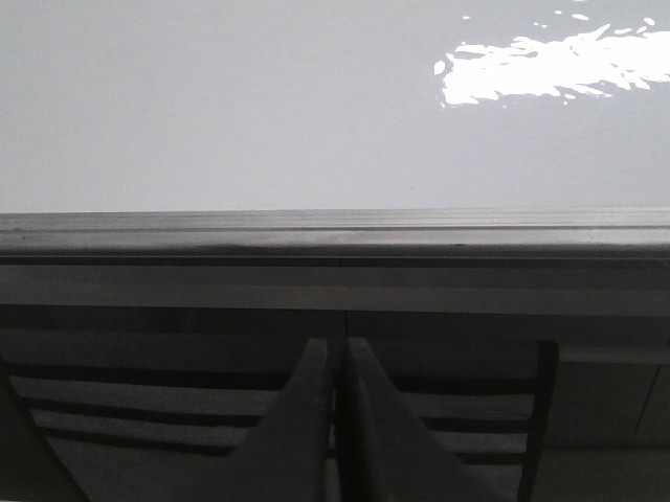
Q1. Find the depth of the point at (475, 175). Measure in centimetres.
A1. 24.6

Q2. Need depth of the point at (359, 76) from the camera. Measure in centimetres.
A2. 26.5

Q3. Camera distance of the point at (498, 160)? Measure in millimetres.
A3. 246

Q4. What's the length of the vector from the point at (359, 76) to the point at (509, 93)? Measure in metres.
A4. 0.074

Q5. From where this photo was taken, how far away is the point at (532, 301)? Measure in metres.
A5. 0.257

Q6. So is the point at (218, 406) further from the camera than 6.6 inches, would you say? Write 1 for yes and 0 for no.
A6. 1

